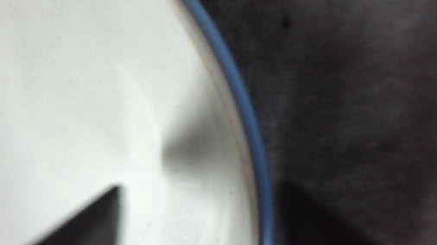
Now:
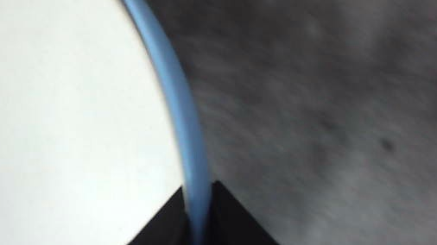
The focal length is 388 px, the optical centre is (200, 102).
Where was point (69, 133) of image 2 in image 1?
out of view
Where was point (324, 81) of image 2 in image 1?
out of view
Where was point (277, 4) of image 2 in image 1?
out of view
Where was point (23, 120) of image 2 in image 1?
out of view
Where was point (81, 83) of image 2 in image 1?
out of view
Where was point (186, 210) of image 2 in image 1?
on the gripper
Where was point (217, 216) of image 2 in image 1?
on the gripper
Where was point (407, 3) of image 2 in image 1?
out of view
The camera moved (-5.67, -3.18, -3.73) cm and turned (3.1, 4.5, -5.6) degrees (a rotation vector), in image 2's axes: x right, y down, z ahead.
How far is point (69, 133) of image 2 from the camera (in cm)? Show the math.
Match in image 1: out of view, so can't triangulate
Estimated depth ≈ 16.5 cm
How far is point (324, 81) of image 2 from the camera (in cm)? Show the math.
Match in image 1: out of view, so can't triangulate
Estimated depth ≈ 16.7 cm
